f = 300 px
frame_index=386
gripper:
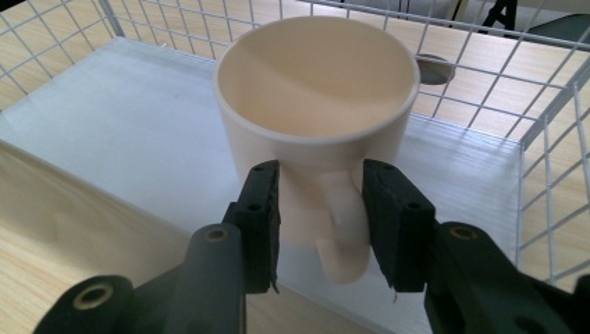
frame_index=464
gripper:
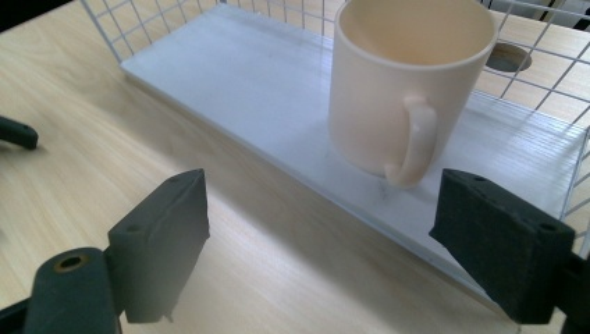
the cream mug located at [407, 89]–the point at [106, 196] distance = 9.0 inches.
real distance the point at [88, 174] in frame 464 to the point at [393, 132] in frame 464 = 9.5 inches.
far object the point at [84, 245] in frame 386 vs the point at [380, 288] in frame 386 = The point at [84, 245] in frame 386.
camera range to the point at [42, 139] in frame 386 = 9.2 inches.
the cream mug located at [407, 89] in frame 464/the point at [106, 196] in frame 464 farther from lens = The point at [106, 196] in frame 464.
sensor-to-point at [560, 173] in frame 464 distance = 7.9 inches.
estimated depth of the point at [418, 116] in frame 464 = 5.3 inches.
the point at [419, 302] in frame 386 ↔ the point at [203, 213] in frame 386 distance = 5.1 inches.
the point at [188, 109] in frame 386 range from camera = 9.7 inches.
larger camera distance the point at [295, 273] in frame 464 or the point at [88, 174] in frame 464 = The point at [88, 174] in frame 464.
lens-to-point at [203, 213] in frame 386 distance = 7.3 inches.
